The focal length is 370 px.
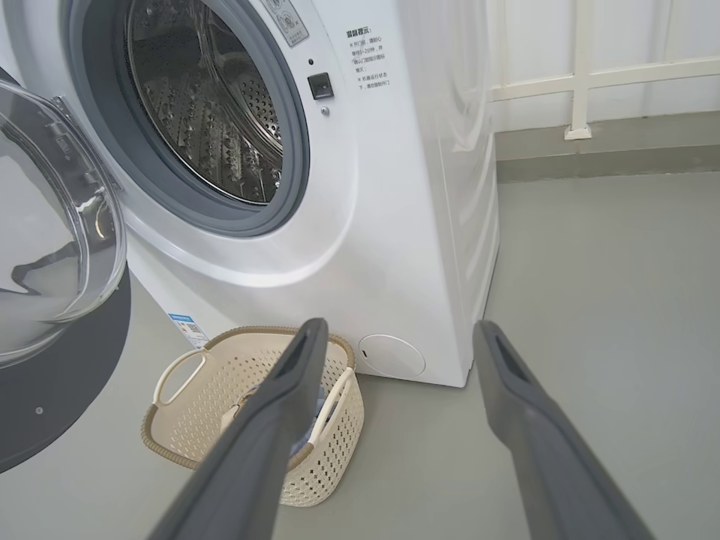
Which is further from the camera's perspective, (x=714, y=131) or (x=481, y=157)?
(x=714, y=131)

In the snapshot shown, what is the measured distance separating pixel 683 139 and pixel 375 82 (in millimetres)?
963

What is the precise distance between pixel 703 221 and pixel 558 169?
36.4 cm

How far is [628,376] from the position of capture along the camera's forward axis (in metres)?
0.494

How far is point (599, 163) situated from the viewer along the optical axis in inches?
36.15

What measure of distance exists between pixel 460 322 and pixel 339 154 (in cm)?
26.4

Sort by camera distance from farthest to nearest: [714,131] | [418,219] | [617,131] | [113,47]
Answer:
[617,131] > [714,131] > [113,47] > [418,219]

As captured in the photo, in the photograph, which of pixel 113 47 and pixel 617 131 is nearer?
pixel 113 47

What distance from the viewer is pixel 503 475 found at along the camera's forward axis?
17.50 inches

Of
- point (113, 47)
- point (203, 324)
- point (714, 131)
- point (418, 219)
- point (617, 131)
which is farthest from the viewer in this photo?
point (617, 131)

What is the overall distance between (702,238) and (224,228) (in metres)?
0.860

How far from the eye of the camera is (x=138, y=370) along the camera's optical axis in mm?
834

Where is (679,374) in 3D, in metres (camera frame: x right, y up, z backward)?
(0.440, -0.145, -0.472)

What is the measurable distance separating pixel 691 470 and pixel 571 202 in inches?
25.79

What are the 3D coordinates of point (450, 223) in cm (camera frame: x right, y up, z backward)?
(10.7, 5.4, -43.0)

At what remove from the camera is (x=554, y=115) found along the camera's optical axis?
3.430ft

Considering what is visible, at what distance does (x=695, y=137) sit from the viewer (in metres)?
0.831

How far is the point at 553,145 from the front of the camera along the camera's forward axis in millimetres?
1007

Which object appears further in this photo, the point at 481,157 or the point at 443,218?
the point at 481,157

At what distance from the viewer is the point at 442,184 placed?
39.4cm

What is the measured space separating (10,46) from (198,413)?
0.540 metres

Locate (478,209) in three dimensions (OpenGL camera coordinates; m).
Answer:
(0.188, 0.095, -0.577)

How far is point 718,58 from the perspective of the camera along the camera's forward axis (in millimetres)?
791
